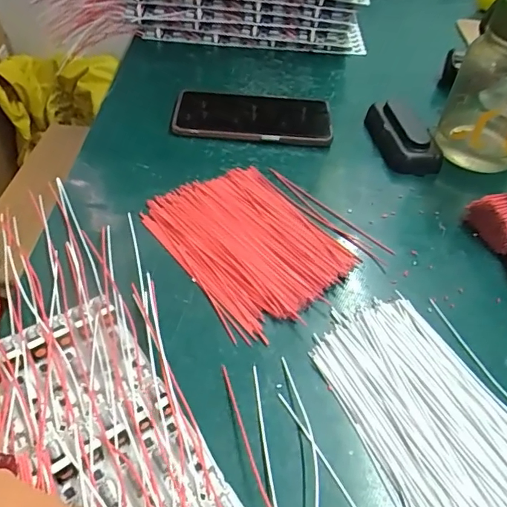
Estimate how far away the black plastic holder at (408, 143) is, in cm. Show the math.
Edge pixels: (377, 102), (423, 176)
Actual size ≈ 9.0 cm
Apparent size = √((423 − 377)² + (176 − 102)²) = 87 px
Focal length ≈ 470 px
Depth = focal length × actual size ÷ apparent size = 470 × 9.0 ÷ 87 = 48.6 cm
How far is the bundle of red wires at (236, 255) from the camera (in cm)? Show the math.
Edge pixels: (193, 181), (299, 319)
Actual size ≈ 14.0 cm
Apparent size = √((299 − 193)² + (319 − 181)²) = 174 px
Depth = focal length × actual size ÷ apparent size = 470 × 14.0 ÷ 174 = 37.8 cm
